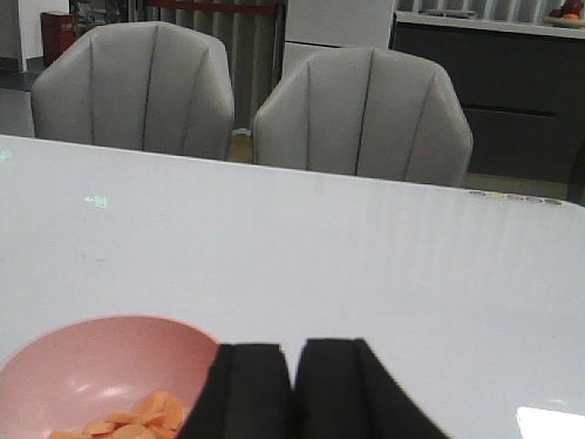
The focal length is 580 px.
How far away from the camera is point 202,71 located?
1328mm

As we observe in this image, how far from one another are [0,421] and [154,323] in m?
0.11

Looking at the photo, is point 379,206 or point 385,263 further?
point 379,206

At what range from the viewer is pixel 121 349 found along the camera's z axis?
0.38m

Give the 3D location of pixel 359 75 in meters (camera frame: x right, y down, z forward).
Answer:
(0.150, -0.323, 1.311)

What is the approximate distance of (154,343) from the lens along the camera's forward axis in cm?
38.4

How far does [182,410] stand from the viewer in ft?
1.21

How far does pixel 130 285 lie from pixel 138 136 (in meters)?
0.94

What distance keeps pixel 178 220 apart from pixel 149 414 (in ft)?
1.19

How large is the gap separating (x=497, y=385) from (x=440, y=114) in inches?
33.76

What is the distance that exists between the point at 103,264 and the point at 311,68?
849 millimetres

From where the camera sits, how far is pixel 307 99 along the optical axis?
4.244 feet

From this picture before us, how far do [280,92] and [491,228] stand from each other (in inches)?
25.44

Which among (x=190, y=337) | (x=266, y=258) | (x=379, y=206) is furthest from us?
(x=379, y=206)

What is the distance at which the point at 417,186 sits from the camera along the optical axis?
891 millimetres

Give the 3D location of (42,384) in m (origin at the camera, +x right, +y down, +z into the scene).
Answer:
(-0.154, 0.102, 0.354)

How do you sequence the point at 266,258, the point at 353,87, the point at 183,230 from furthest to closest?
the point at 353,87
the point at 183,230
the point at 266,258

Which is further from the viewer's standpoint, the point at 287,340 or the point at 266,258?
the point at 266,258

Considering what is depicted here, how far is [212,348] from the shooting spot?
0.37 metres

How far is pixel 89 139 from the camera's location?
137.4cm

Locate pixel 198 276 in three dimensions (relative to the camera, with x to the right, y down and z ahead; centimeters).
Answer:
(-9.3, 5.6, 56.7)

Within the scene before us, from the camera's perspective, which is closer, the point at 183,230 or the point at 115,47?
the point at 183,230

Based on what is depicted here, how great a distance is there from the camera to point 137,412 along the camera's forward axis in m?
0.37
